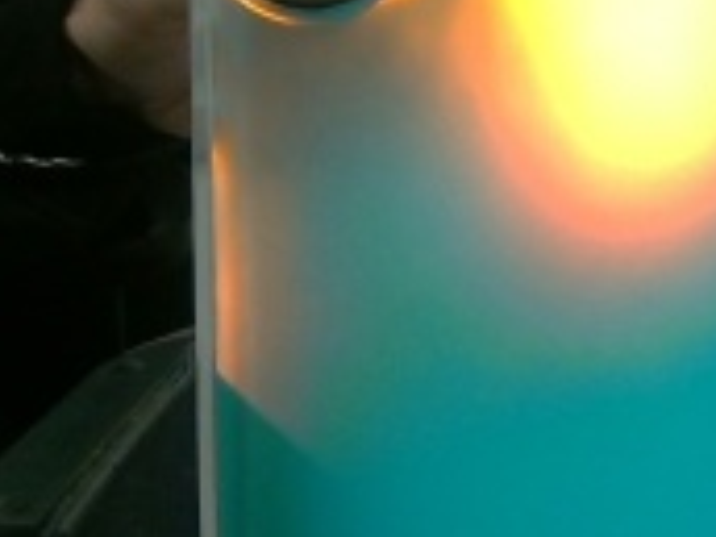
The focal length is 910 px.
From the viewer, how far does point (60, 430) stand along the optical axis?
7.9cm

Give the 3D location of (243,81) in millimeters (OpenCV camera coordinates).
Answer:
(-9, -16, 80)

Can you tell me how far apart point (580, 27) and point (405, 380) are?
0.109 ft

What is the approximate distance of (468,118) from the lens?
77 mm

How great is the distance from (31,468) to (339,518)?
2.4 cm

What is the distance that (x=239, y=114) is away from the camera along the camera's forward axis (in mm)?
80

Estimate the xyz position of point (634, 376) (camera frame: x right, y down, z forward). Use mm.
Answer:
(24, 9, 75)

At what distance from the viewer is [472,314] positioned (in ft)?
0.25

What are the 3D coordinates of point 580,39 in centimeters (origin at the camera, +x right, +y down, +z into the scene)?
(1.9, -1.9, 7.6)

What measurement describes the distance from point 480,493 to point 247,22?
44 millimetres

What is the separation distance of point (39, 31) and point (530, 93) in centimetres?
28.6

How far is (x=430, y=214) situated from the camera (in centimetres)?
7.7

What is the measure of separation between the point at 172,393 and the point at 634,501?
0.137 ft

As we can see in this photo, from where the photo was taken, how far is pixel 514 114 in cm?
7.7

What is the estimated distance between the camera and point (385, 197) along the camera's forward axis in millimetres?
78

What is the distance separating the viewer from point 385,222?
0.08m

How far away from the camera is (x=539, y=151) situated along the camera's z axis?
76 mm
